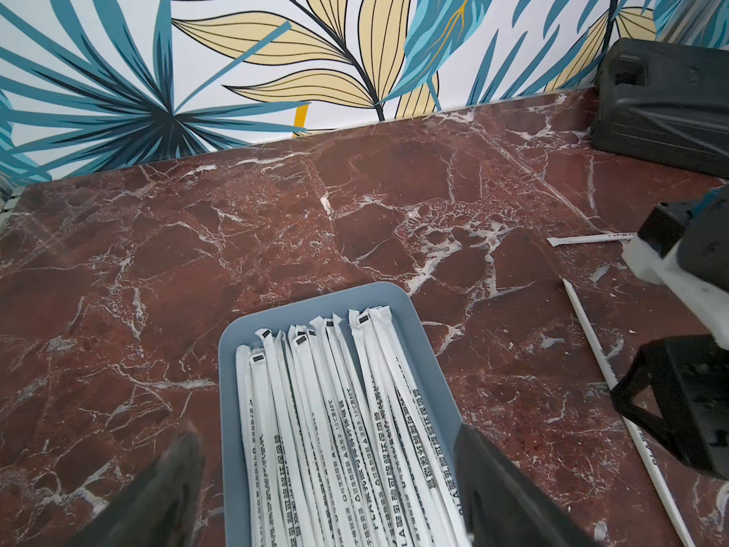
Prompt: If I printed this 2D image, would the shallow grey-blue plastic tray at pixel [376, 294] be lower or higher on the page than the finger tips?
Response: Higher.

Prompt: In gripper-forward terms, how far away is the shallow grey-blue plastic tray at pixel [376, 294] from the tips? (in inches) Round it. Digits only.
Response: 8

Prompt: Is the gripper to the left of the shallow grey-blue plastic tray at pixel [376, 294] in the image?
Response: Yes.

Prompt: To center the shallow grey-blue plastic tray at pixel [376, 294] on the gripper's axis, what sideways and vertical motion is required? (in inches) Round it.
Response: right: 2, then down: 3

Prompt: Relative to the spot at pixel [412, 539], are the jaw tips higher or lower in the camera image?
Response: Higher.

